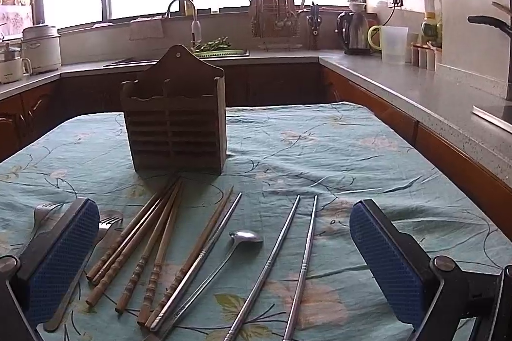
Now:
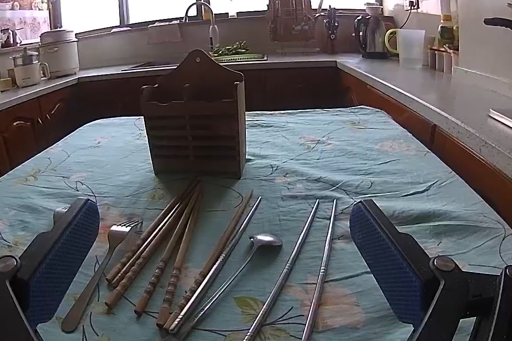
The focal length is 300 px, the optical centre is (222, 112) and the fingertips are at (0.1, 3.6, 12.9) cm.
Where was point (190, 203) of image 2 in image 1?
[170, 199]
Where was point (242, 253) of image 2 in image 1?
[223, 249]
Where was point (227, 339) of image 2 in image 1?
[209, 337]
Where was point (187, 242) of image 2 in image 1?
[168, 238]
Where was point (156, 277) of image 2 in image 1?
[137, 274]
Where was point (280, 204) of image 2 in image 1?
[261, 200]
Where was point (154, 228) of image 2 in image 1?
[134, 225]
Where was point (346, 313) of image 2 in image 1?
[329, 310]
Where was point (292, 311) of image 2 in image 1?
[273, 308]
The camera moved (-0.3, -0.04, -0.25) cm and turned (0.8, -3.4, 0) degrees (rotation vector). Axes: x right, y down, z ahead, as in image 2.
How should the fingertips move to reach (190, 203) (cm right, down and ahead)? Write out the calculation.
In image 1: (170, 199)
Lens distortion: small
Corrected for the turn = (170, 199) rotated by (-0.8, 3.4, 0) degrees = (188, 203)
Shift in x = 188 − 190 = -2 px, too small to triangulate
Depth by eye ≈ 34.1 cm
Right of the camera ≈ -3.9 cm
Down from the camera ≈ 10.7 cm
From the fingertips = (right, down, depth) − fingertips = (-3.9, 10.7, 34.1) − (0.1, 3.6, 12.9) = (-4.0, 7.1, 21.2) cm
Between the fingers? no
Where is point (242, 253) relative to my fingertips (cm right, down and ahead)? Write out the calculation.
In image 1: (223, 249)
Lens distortion: too large to triangulate
Depth by eye ≈ 25.5 cm
Right of the camera ≈ 1.8 cm
Down from the camera ≈ 13.0 cm
From the fingertips = (right, down, depth) − fingertips = (1.8, 13.0, 25.5) − (0.1, 3.6, 12.9) = (1.7, 9.4, 12.6) cm
Between the fingers? no
